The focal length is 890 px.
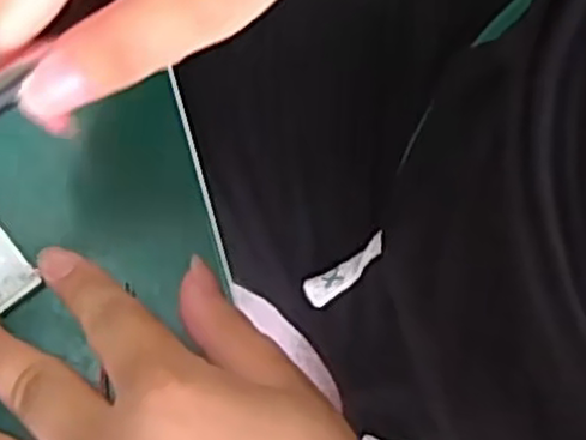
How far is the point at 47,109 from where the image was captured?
270mm

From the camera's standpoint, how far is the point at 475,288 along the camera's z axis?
0.389m

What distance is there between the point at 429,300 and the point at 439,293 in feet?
0.041

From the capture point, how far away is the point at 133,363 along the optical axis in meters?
0.263

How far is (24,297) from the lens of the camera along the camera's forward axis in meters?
0.320

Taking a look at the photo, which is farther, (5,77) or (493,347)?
(493,347)

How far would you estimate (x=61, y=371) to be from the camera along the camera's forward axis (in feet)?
0.948

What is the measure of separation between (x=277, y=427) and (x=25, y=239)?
0.425ft

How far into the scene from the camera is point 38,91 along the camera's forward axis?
0.264 meters

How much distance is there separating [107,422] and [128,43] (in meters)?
0.111

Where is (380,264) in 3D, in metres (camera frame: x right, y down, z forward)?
(0.046, 0.023, 0.476)

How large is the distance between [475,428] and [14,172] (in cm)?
23.3

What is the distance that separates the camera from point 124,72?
0.265 meters

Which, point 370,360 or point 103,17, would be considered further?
point 370,360

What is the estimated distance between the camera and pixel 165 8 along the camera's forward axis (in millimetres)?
257

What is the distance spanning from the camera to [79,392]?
278 millimetres

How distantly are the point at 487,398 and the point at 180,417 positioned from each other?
18.7 centimetres

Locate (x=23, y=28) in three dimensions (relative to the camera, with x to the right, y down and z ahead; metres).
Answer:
(-0.081, -0.058, 0.261)

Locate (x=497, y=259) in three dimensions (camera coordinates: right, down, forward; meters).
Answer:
(0.084, 0.016, 0.372)

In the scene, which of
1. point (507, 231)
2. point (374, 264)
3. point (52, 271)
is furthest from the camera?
point (374, 264)

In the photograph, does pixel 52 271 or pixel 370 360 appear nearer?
pixel 52 271

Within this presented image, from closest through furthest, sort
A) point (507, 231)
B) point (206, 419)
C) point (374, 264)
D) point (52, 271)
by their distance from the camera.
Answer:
1. point (206, 419)
2. point (52, 271)
3. point (507, 231)
4. point (374, 264)

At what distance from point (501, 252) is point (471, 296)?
3.2 centimetres
